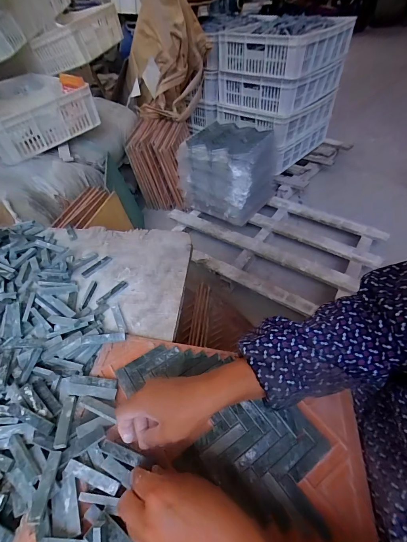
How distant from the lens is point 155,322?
1.536 feet

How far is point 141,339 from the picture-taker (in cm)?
44.0

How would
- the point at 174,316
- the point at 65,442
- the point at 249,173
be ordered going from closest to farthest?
1. the point at 65,442
2. the point at 174,316
3. the point at 249,173

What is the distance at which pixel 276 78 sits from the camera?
1307 millimetres

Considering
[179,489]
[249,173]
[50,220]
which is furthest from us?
[249,173]

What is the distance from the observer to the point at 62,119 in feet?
3.508

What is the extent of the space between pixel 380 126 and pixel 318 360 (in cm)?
209.9

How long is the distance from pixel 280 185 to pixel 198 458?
1432 millimetres

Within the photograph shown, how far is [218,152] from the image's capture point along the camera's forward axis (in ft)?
3.707

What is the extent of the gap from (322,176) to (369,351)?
5.172 ft

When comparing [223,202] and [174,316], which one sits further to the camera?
[223,202]

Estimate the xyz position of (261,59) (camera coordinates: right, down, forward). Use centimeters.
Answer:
(25.7, -93.9, 132.9)

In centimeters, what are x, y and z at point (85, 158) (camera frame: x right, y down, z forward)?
(-45.5, -43.1, 113.3)

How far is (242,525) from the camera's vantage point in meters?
0.240

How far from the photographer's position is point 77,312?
0.474m

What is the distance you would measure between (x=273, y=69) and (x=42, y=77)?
102.3 centimetres

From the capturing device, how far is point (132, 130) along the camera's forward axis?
1.449m

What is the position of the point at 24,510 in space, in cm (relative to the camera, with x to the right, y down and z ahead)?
(-18.9, 25.4, 29.6)

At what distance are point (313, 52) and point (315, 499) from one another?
1.478 m

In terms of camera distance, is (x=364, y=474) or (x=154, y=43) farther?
(x=154, y=43)

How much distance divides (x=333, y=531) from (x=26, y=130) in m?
1.248

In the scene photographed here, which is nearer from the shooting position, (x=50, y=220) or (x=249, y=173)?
(x=50, y=220)

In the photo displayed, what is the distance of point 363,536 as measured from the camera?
29.5 cm
